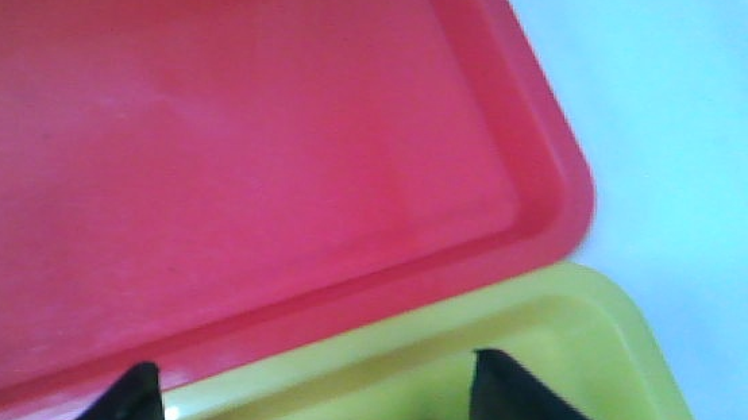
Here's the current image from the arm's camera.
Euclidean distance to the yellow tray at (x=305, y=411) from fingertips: 0.174 m
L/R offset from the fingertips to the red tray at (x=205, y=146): 0.055 m to the left
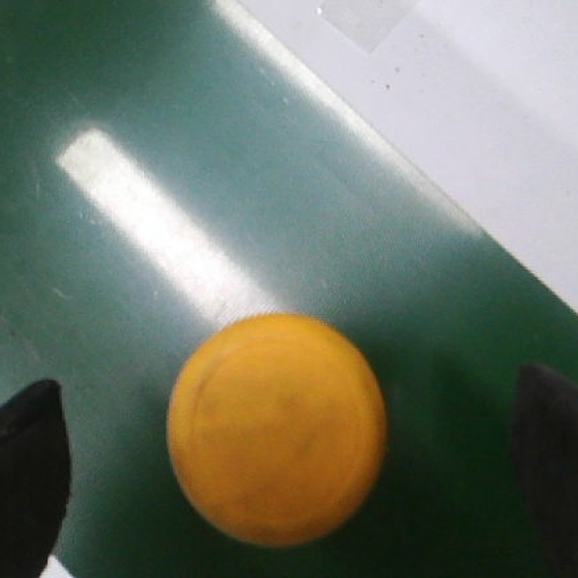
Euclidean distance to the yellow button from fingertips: 0.009 m
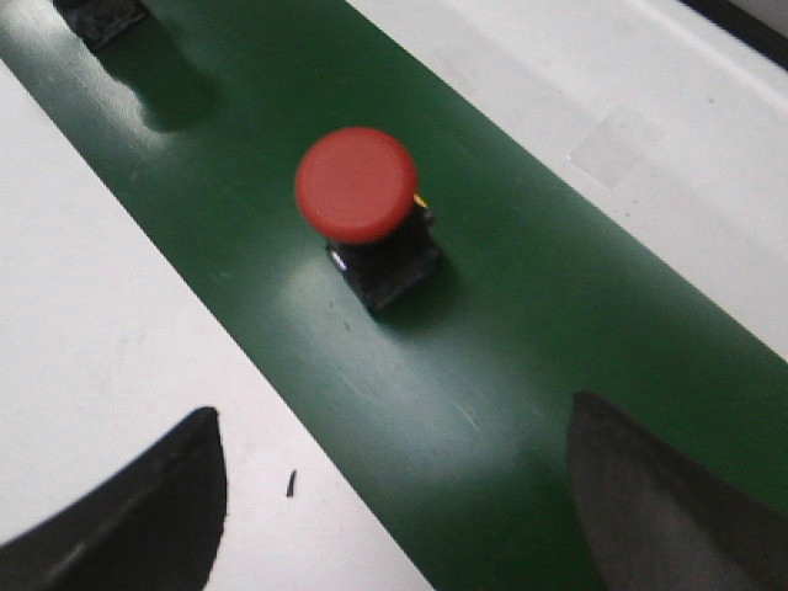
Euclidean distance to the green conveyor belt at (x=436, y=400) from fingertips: 0.117 m
